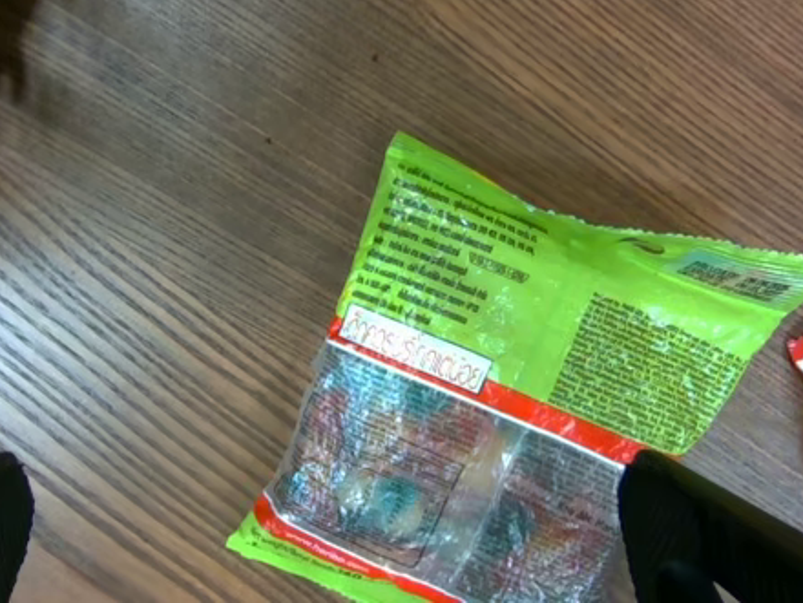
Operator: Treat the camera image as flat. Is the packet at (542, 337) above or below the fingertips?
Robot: above
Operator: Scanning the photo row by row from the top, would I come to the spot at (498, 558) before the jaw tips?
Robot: no
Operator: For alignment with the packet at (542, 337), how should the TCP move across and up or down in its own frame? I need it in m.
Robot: right by 0.068 m / down by 0.028 m
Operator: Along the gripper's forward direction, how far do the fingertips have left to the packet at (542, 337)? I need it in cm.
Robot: 8.9 cm
